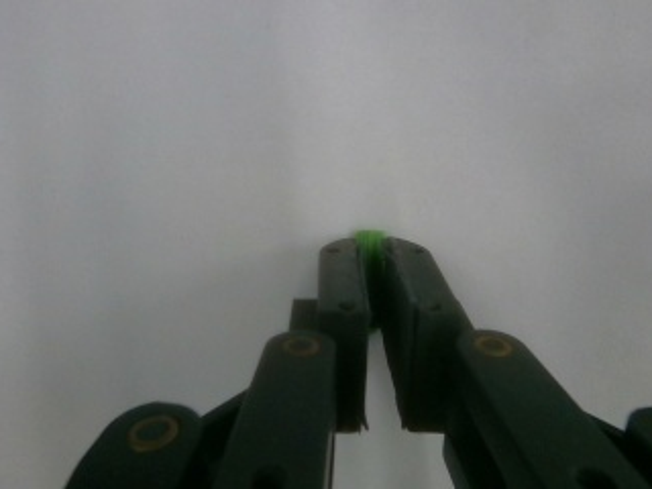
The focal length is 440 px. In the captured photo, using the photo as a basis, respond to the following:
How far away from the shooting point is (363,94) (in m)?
0.109

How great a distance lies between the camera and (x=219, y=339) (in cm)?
11.0

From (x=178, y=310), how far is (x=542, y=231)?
92mm

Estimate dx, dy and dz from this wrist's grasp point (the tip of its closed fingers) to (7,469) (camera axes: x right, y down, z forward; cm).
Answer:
(-9.1, 5.1, 0.0)

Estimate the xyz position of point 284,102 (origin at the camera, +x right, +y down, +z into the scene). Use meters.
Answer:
(-0.010, -0.035, 0.109)

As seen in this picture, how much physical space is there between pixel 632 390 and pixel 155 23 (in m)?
0.149

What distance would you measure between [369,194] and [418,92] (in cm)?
2.8

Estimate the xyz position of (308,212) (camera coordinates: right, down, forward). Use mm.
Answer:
(-4, -8, 109)

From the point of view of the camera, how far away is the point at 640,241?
108mm

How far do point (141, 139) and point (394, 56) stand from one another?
6.6 cm

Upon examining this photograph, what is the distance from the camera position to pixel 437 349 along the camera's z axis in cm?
6.7

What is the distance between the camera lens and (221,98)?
109 millimetres

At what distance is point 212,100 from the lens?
0.109m

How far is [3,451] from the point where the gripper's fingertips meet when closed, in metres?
0.103

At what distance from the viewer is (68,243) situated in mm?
111

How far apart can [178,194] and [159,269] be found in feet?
0.063

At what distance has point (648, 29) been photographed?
107 millimetres

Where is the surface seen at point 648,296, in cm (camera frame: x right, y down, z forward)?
(8.0, 1.3, 10.9)

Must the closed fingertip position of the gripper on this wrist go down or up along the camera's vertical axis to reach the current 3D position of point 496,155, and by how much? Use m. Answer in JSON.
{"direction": "up", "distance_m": 0.028}

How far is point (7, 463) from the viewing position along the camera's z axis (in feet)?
0.369

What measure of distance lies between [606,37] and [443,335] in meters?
0.092

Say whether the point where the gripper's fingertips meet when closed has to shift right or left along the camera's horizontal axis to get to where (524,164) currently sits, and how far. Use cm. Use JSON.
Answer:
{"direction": "right", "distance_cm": 3.9}
